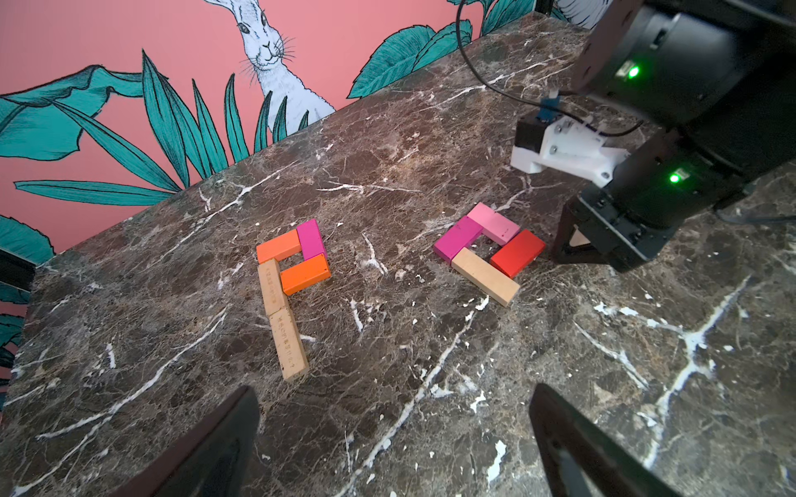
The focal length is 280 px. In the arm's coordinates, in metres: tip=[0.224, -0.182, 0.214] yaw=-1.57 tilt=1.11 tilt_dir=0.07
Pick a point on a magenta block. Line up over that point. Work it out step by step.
Magenta block: at (462, 233)
Spot straight below the gripper: (422, 437)
Offset right in the image ~ 0.066 m
Offset up in the image ~ 0.199 m
Image right, in the arm's axes = (cos(yaw), sin(yaw)) = (cos(-1.57), sin(-1.57)) = (0.001, -1.000)
Image up, in the arm's axes = (-sin(yaw), cos(yaw)) = (1.000, 0.001)
Move = offset right * image right + offset up * image up = 0.066 * (0.001, -1.000) + 0.199 * (1.000, 0.001) = (0.199, -0.066) m
Goal = tip + move = (0.224, -0.182) + (0.199, -0.066) = (0.423, -0.248) m
Distance to move = sqrt(0.199**2 + (-0.066)**2) = 0.210 m
Already lined up (within 0.02 m)? 0.210 >= 0.02, so no
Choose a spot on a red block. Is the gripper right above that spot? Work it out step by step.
Red block: at (523, 249)
Spot straight below the gripper: (422, 437)
Offset right in the image ~ 0.132 m
Offset up in the image ~ 0.170 m
Image right, in the arm's axes = (cos(yaw), sin(yaw)) = (cos(-1.57), sin(-1.57)) = (0.001, -1.000)
Image up, in the arm's axes = (-sin(yaw), cos(yaw)) = (1.000, 0.001)
Move = offset right * image right + offset up * image up = 0.132 * (0.001, -1.000) + 0.170 * (1.000, 0.001) = (0.170, -0.132) m
Goal = tip + move = (0.224, -0.182) + (0.170, -0.132) = (0.394, -0.314) m
Distance to move = sqrt(0.170**2 + (-0.132)**2) = 0.215 m
Lined up (within 0.02 m)? 0.215 >= 0.02, so no
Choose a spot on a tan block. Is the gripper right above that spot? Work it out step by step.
Tan block: at (476, 270)
Spot straight below the gripper: (422, 437)
Offset right in the image ~ 0.075 m
Offset up in the image ~ 0.150 m
Image right, in the arm's axes = (cos(yaw), sin(yaw)) = (cos(-1.57), sin(-1.57)) = (0.001, -1.000)
Image up, in the arm's axes = (-sin(yaw), cos(yaw)) = (1.000, 0.001)
Move = offset right * image right + offset up * image up = 0.075 * (0.001, -1.000) + 0.150 * (1.000, 0.001) = (0.150, -0.075) m
Goal = tip + move = (0.224, -0.182) + (0.150, -0.075) = (0.374, -0.257) m
Distance to move = sqrt(0.150**2 + (-0.075)**2) = 0.168 m
Lined up (within 0.02 m)? 0.168 >= 0.02, so no
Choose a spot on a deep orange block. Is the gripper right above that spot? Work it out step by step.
Deep orange block: at (311, 271)
Spot straight below the gripper: (422, 437)
Offset right in the image ~ -0.129 m
Offset up in the image ~ 0.167 m
Image right, in the arm's axes = (cos(yaw), sin(yaw)) = (cos(-1.57), sin(-1.57)) = (0.001, -1.000)
Image up, in the arm's axes = (-sin(yaw), cos(yaw)) = (1.000, 0.001)
Move = offset right * image right + offset up * image up = -0.129 * (0.001, -1.000) + 0.167 * (1.000, 0.001) = (0.167, 0.129) m
Goal = tip + move = (0.224, -0.182) + (0.167, 0.129) = (0.391, -0.053) m
Distance to move = sqrt(0.167**2 + 0.129**2) = 0.211 m
Lined up (within 0.02 m)? 0.211 >= 0.02, so no
